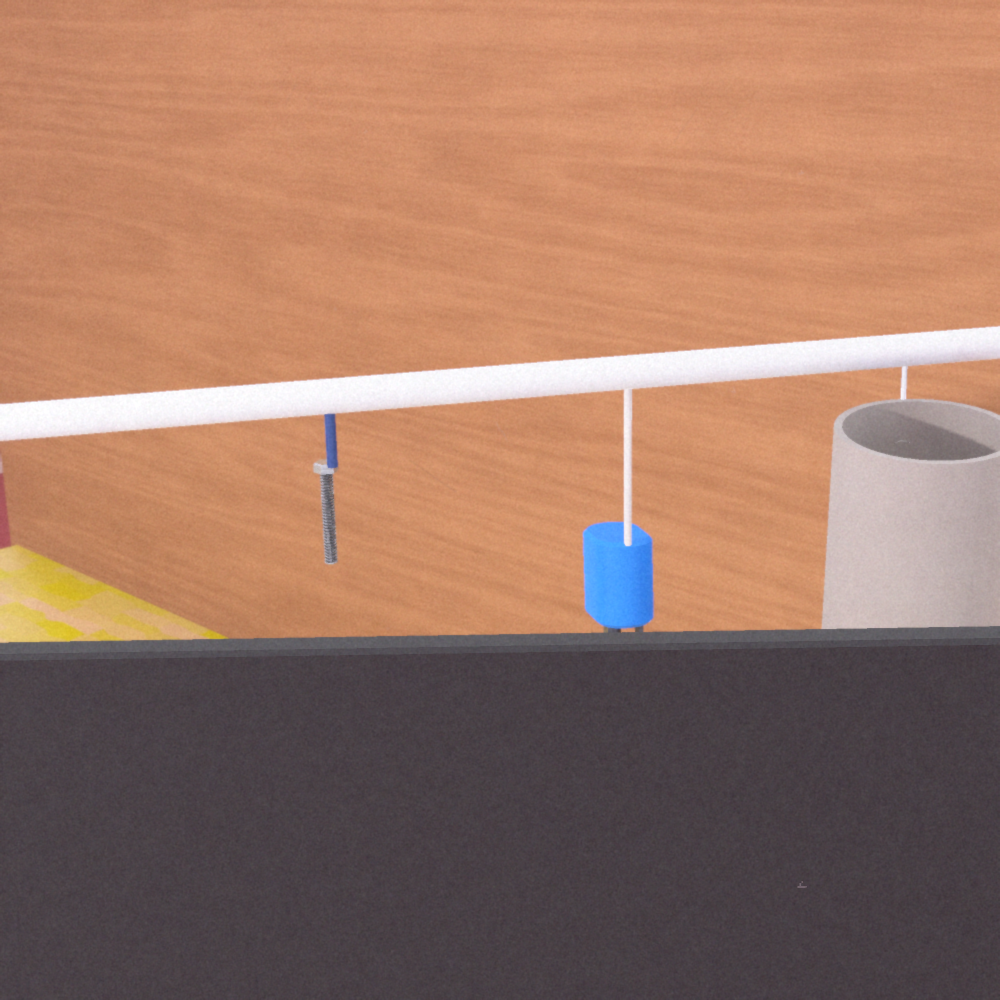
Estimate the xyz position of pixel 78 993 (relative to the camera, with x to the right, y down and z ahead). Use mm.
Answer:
(-88, 103, 366)

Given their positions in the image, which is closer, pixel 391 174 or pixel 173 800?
pixel 173 800

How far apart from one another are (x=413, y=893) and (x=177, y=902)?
48 millimetres

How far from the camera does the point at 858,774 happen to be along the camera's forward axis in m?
0.348

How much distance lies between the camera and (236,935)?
1.186 feet

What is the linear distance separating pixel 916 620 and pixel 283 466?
784mm

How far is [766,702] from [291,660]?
0.093 meters

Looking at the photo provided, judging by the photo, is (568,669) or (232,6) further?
(232,6)

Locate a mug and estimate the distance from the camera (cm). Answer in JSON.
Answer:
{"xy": [913, 517], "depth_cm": 61.9}

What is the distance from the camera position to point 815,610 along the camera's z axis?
1.001 m

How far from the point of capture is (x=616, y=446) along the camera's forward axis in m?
1.085

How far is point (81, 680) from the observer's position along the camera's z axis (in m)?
0.344

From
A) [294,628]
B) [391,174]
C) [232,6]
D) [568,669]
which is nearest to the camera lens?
[568,669]

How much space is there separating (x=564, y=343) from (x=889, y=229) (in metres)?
0.253

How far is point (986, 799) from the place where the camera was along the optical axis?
0.350 m

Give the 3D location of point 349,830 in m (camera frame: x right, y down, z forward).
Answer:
(-0.030, 0.067, 0.354)

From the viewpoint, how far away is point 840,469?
63.7 cm

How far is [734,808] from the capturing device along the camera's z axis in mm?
351
